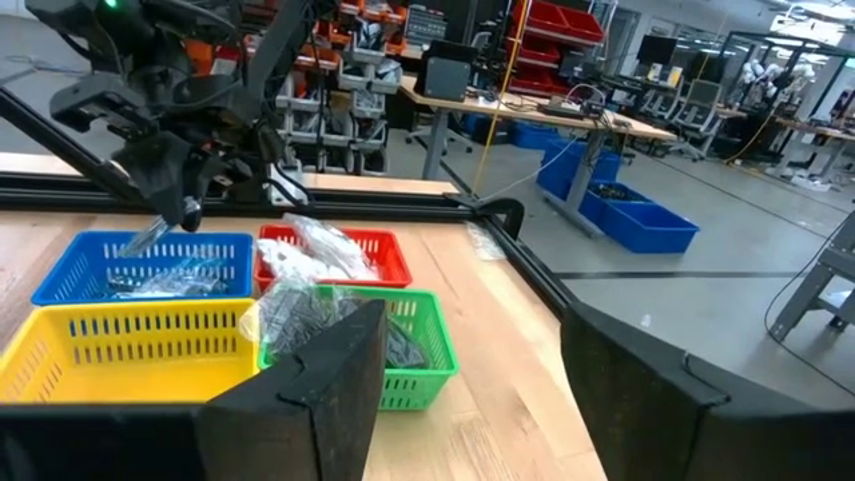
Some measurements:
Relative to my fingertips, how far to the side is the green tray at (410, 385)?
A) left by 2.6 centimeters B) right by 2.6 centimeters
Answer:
A
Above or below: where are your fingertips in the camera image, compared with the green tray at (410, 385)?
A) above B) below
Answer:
A
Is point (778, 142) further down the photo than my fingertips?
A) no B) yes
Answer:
A
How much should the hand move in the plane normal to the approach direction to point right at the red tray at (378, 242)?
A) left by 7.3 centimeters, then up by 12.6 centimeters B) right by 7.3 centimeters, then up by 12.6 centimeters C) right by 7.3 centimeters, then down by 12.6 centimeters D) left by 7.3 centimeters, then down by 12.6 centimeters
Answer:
D
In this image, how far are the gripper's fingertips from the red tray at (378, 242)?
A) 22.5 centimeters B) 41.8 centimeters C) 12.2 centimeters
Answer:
B
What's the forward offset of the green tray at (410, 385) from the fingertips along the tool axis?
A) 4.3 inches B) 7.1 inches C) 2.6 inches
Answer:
B
